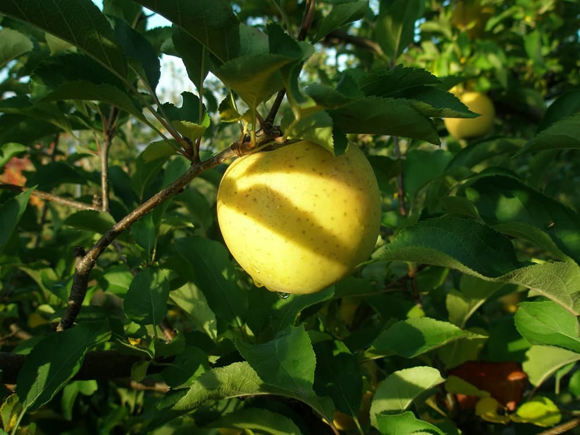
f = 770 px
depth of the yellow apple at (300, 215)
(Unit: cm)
38.6 centimeters, roughly.
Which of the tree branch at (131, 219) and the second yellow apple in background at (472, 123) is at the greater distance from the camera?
My answer is the second yellow apple in background.
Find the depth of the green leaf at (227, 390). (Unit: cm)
Close to 39.6 centimeters.
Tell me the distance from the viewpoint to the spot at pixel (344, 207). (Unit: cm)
38.8 centimeters.
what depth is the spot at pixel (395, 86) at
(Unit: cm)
Depth: 38.3 centimeters.
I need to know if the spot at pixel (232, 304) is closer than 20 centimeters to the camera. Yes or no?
no
